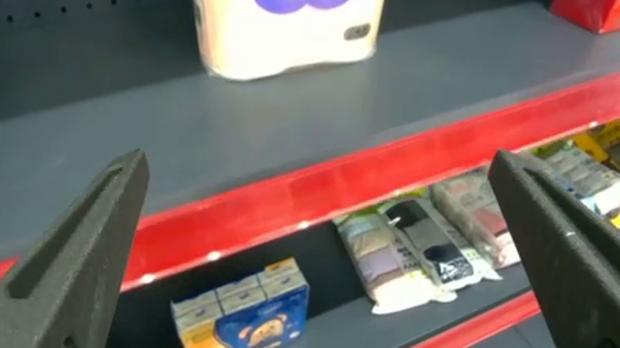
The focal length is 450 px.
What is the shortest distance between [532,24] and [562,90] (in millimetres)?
122

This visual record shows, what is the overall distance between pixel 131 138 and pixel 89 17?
229mm

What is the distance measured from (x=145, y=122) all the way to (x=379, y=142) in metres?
0.173

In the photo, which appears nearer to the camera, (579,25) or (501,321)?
(579,25)

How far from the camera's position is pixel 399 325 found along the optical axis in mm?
676

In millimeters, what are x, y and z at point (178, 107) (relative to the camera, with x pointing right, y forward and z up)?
(-103, 351, 52)

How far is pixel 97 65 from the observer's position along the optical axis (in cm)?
39.9

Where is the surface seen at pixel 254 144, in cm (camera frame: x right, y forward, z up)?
(-3.9, 31.8, 2.1)

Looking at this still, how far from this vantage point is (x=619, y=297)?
8.4 cm

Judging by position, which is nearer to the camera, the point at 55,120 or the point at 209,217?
the point at 209,217

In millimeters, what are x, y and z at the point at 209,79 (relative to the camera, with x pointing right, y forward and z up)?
(-86, 384, 80)

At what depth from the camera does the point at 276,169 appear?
301 mm

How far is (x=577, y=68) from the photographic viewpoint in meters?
0.400

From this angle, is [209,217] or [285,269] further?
[285,269]

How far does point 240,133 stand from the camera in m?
0.327

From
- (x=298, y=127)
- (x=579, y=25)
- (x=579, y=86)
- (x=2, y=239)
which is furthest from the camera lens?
(x=579, y=25)

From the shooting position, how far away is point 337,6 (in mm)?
361

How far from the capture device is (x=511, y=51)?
0.423m

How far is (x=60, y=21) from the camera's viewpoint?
45.9cm

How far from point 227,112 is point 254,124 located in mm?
28

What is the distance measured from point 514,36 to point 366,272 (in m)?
0.407

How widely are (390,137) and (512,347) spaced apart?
94.5cm

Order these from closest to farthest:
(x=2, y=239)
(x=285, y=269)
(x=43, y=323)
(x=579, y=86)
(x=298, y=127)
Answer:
(x=43, y=323)
(x=2, y=239)
(x=298, y=127)
(x=579, y=86)
(x=285, y=269)
